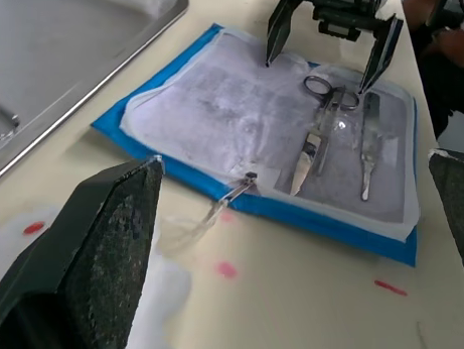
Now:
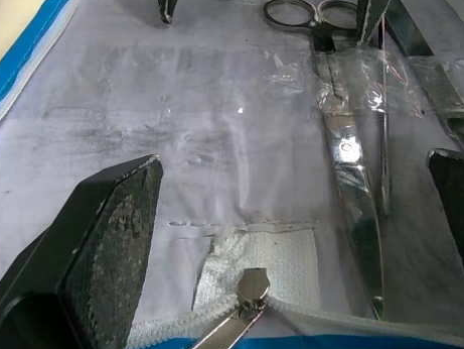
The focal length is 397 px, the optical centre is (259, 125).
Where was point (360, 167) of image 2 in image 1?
[313, 156]
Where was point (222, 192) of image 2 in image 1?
[251, 145]
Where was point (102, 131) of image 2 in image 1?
[211, 103]
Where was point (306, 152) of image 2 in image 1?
[293, 145]
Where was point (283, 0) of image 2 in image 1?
[317, 79]
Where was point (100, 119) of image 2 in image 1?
[211, 98]
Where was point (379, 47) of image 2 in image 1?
[352, 116]
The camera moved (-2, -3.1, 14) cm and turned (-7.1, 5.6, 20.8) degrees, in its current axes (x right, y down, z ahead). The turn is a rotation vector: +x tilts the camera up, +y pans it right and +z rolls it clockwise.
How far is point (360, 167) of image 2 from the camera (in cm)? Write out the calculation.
In image 1: (313, 156)
Lens distortion: small
With the camera's turn undone = (313, 156) rotated by (7.1, -5.6, -20.8) degrees = (273, 94)
Shift in x = 273 - 360 = -87 px
Pixels from centre = 273 - 259 = 14 px
Depth = (focal length × move right - pixels from centre × move ahead) / shift = (397 × (-2) - 14 × 14) / (-87) = (-794 - 196) / (-87) = -990 / (-87) = 11.4 cm
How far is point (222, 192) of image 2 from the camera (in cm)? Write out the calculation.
In image 1: (251, 145)
Lens distortion: small
With the camera's turn undone = (251, 145) rotated by (7.1, -5.6, -20.8) degrees = (212, 105)
Shift in y = 105 - 192 = -87 px
Pixels from centre = 105 - 125 = -20 px
Depth = (focal length × move down - pixels from centre × move ahead) / shift = (397 × (-3.1) - (-20) × 14) / (-87) = (-1230.7 - (-280)) / (-87) = -950.7 / (-87) = 10.9 cm
